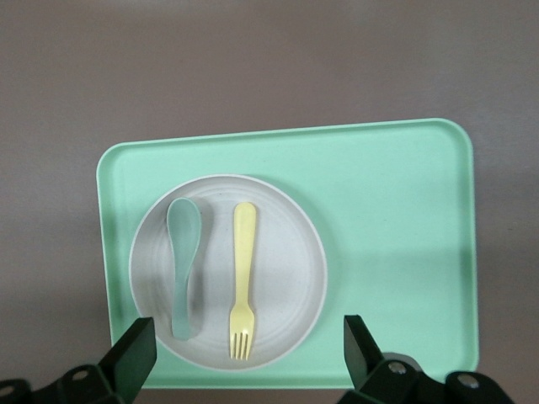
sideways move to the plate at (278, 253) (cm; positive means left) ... -2
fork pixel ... (242, 279)
